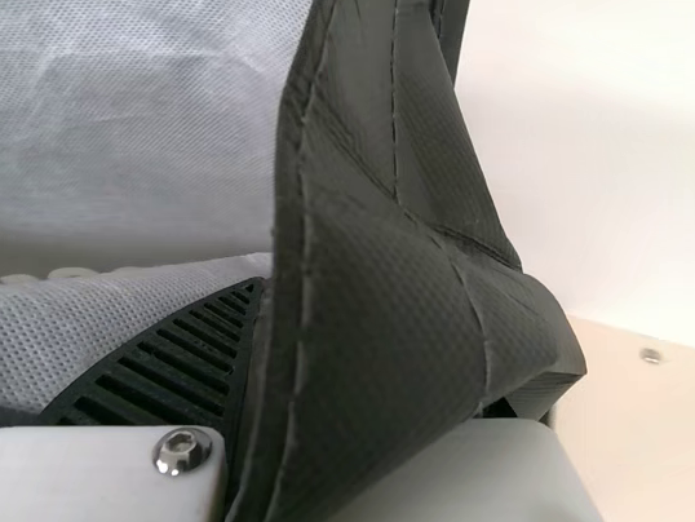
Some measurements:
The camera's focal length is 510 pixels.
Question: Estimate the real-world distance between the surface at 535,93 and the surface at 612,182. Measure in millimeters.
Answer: 89 millimeters

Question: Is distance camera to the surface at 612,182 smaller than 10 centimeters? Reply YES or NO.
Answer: NO

